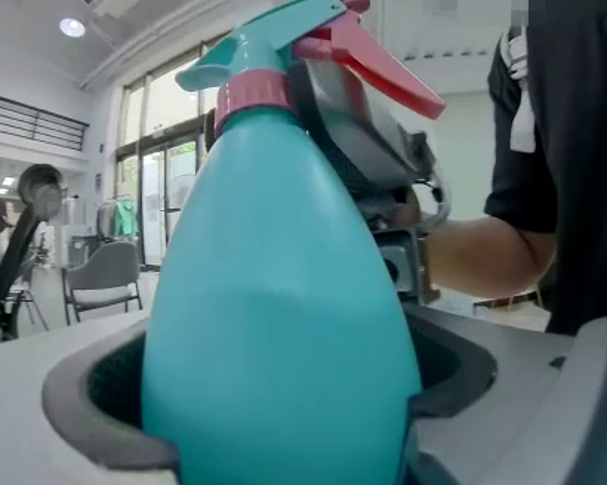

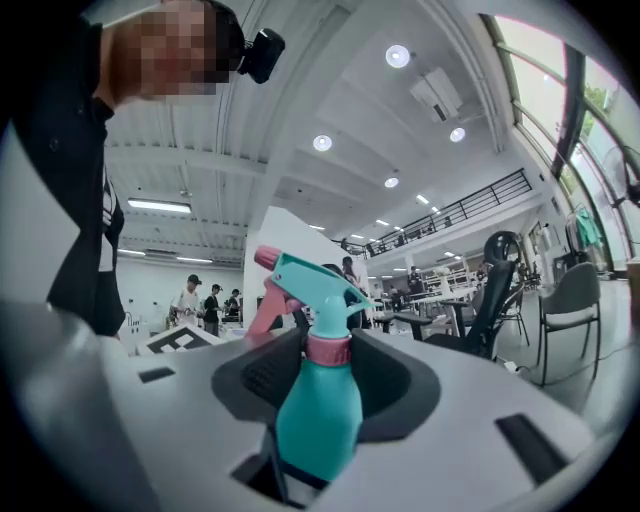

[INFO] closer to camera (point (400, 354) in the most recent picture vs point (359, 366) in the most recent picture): point (400, 354) in the most recent picture
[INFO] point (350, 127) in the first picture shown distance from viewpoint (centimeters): 8.1
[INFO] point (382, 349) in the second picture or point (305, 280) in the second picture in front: point (382, 349) in the second picture
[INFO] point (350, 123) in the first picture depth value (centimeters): 7.9
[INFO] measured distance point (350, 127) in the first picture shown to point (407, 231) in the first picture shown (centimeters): 7.0
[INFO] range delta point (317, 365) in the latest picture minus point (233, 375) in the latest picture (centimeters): 4.9
